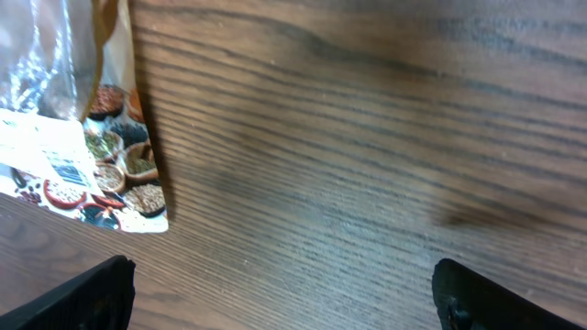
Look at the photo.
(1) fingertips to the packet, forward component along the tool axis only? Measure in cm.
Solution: ~3.7cm
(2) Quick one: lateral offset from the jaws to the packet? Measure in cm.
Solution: 8.8cm to the left
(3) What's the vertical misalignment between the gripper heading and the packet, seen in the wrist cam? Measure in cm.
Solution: 1.9cm up
